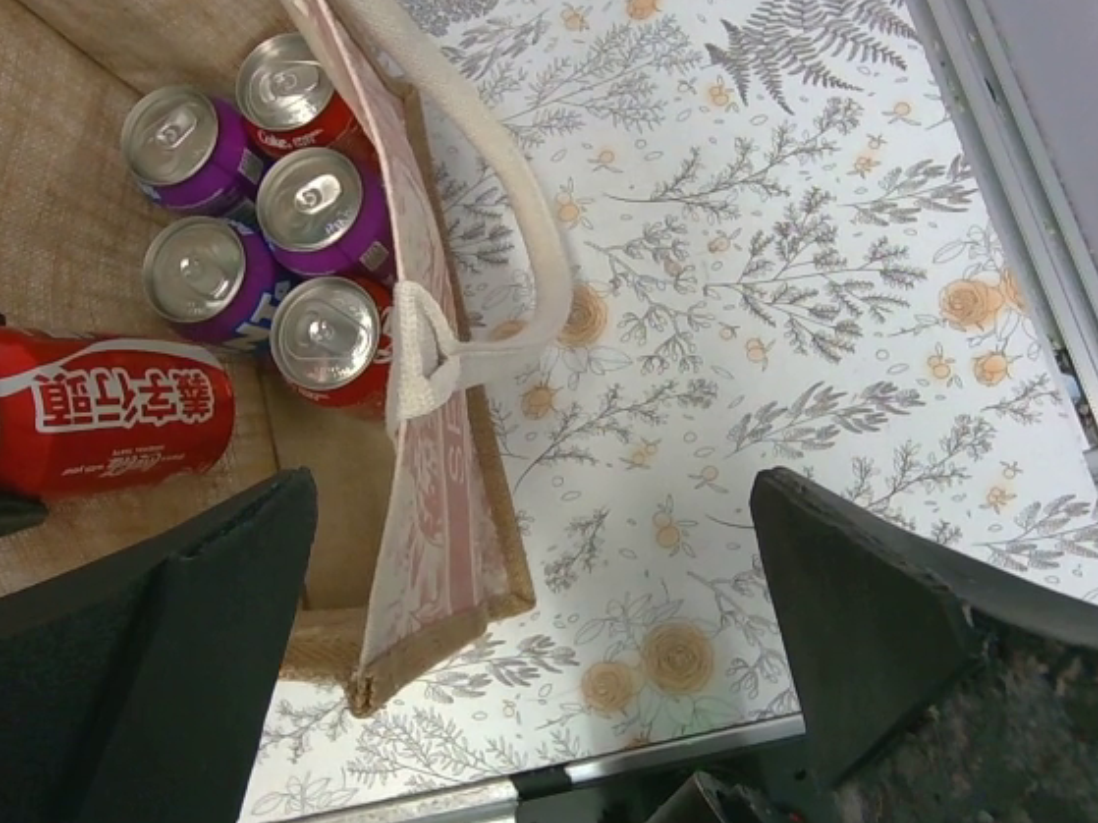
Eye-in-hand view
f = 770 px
| distance from the floral cloth at (798, 297) to the purple Fanta can at (187, 150) | 0.34 m |
| the bag at (55, 209) vs the beverage at (16, 411) nearer camera | the beverage |
| required jaw opening for the purple Fanta can at (187, 150) | 0.07 m |
